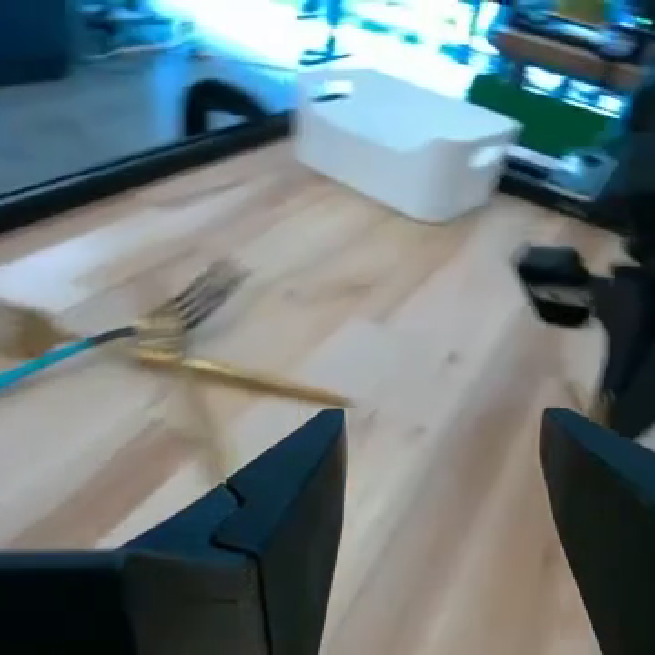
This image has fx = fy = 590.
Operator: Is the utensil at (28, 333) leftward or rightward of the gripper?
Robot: left
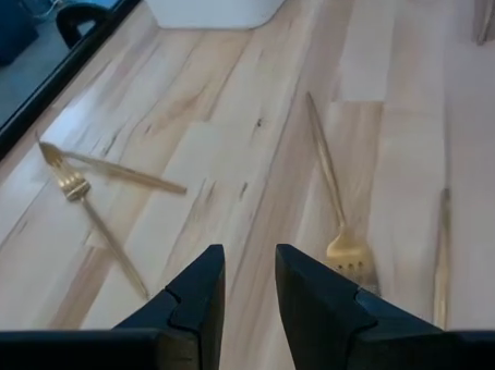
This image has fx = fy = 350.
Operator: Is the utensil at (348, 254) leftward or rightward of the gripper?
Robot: right
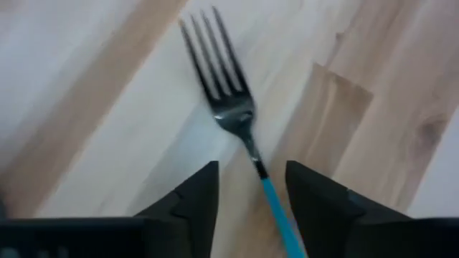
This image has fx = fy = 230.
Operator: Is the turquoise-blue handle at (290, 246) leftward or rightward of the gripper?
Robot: right
